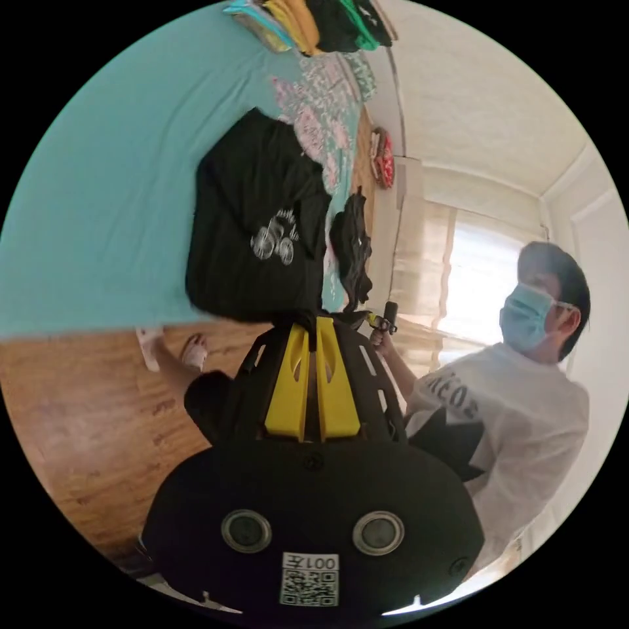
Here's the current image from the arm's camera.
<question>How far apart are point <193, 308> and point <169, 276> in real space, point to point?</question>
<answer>Approx. 2.6 inches</answer>
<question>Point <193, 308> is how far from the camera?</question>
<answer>Approx. 10.0 inches</answer>
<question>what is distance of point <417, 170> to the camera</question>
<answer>Approx. 60.6 inches</answer>
